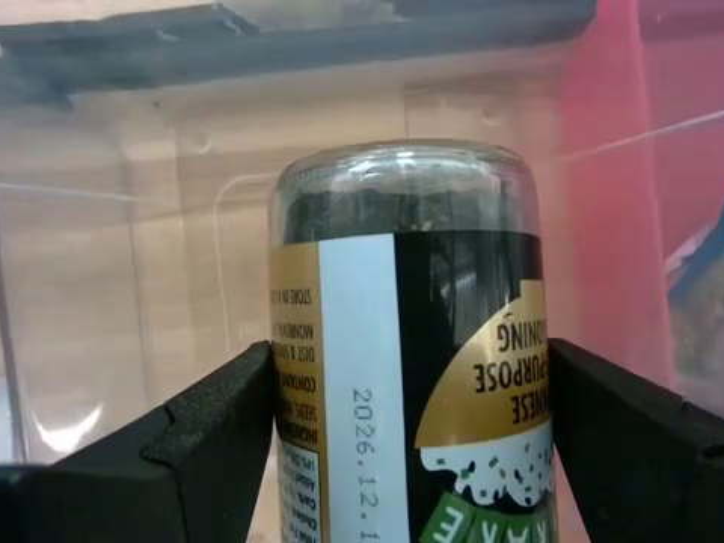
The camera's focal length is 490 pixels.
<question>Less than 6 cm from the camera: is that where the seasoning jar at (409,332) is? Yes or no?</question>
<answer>no</answer>
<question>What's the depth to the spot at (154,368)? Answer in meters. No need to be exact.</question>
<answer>Depth: 0.19 m.</answer>
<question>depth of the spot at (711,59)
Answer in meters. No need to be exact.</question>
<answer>0.19 m.</answer>
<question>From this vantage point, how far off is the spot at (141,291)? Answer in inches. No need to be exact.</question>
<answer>It's 8 in away.</answer>
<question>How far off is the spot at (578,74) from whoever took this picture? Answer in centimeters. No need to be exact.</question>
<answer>19 cm from the camera.</answer>
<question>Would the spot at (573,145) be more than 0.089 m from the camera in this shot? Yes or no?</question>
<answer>yes</answer>
